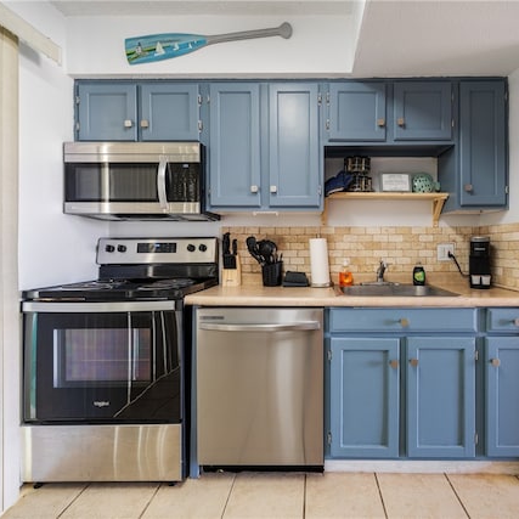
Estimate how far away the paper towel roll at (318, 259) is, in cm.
245.3
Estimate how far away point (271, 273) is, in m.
2.494
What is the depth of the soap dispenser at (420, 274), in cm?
255.9
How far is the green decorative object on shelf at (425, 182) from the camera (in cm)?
250.2
